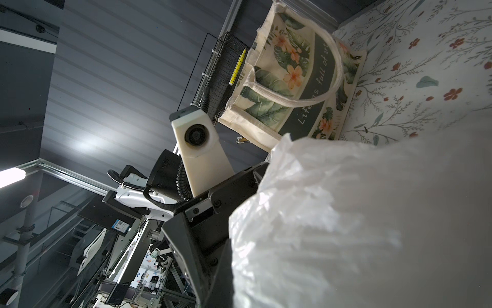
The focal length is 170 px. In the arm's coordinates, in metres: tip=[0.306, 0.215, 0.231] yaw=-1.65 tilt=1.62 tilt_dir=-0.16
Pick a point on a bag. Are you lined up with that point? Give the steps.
Bag: at (293, 93)
Going straight down, the gripper lands: below the picture
Offset right in the picture ≈ 0.103 m
Offset up in the picture ≈ 0.277 m
Picture right, in the arm's axes = (cos(yaw), sin(yaw)) = (cos(-1.65), sin(-1.65)) = (-0.079, -0.997)
Picture up, in the arm's axes = (-sin(yaw), cos(yaw)) = (0.997, -0.079)
Move = offset right × picture right + offset up × picture up = 0.103 × (-0.079, -0.997) + 0.277 × (0.997, -0.079) = (0.268, -0.125) m
Target = tip + move = (0.306, 0.215) + (0.268, -0.125) = (0.574, 0.090) m
Distance to move = √(0.268² + (-0.125)²) = 0.296 m
Lined up (within 0.02 m)? 0.296 ≥ 0.02, so no
